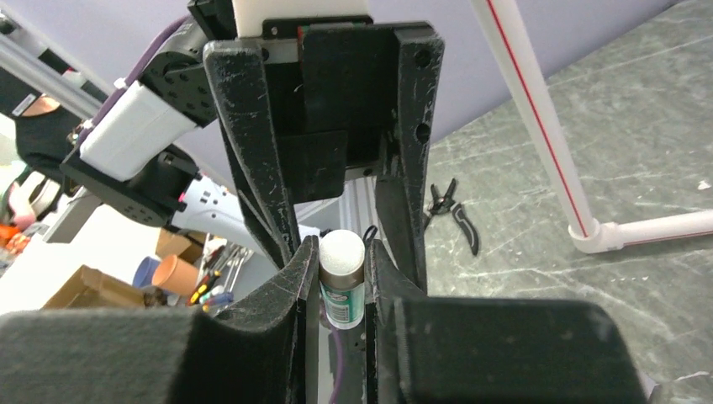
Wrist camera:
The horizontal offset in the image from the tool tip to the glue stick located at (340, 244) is 3 millimetres left.
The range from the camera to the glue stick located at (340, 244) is 134 millimetres.
